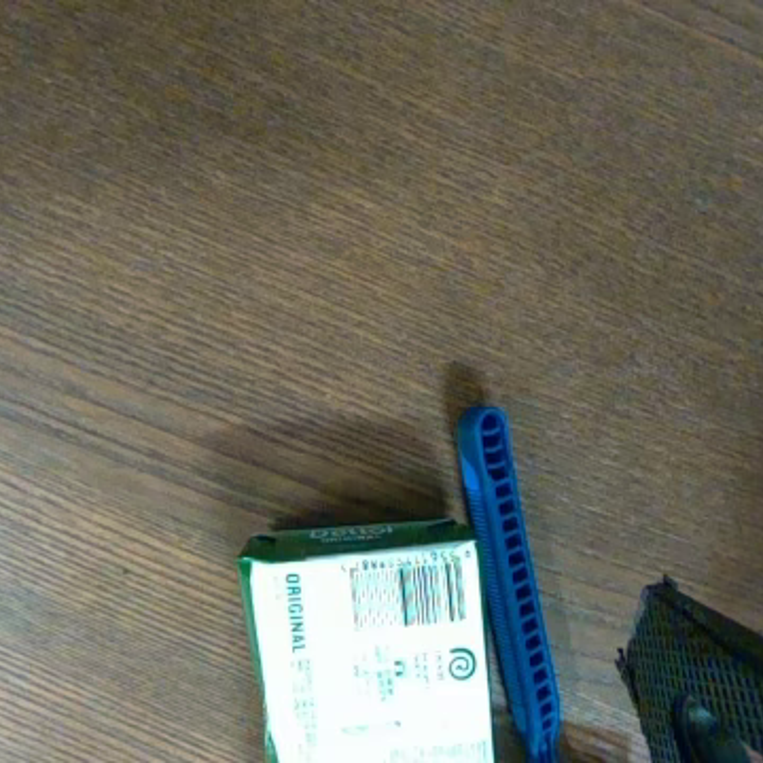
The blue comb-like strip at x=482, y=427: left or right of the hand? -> I'm going with right.
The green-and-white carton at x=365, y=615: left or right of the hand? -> I'm going with right.
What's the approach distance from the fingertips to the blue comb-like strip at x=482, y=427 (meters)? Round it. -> 0.08 meters ahead.
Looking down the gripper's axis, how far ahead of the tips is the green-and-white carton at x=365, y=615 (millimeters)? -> That'd be 45 millimeters.
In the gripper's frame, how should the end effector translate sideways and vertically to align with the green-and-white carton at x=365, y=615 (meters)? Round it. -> You'd move 0.01 meters right and 0.04 meters down.
